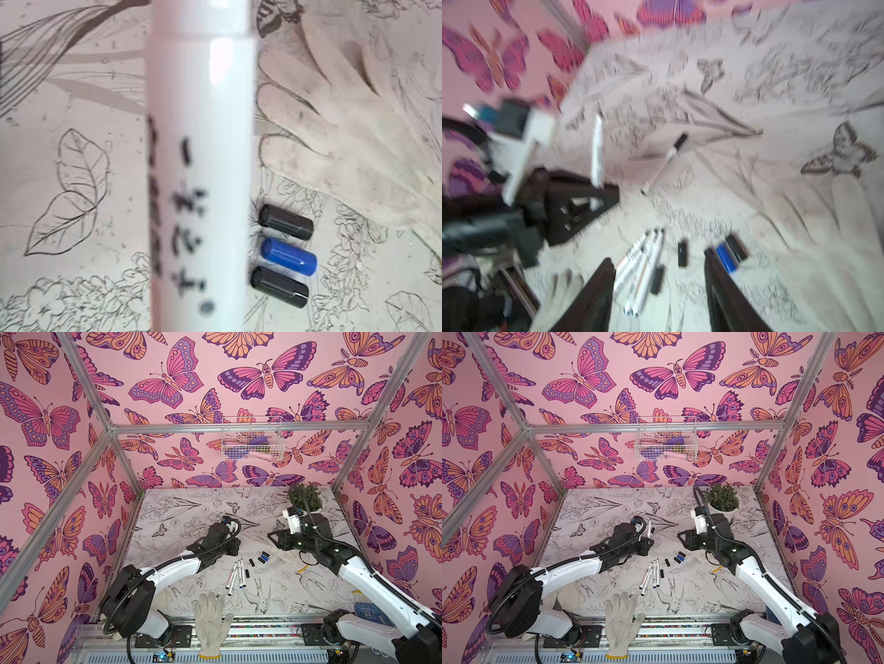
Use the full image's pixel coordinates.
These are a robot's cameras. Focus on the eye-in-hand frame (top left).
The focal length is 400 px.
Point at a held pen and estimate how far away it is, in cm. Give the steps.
Location: (200, 101)
Edge pixels: (148, 137), (253, 138)
Span in pixels = √((253 - 148)² + (138 - 137)²) = 105 px
Physical span ≈ 1.3 cm
Distance = focal length · physical span / span in pixels = 400 · 1.3 / 105 = 5.0 cm
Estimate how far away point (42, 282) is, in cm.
19.4
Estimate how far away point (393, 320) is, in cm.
27.8
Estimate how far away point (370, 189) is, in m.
0.30
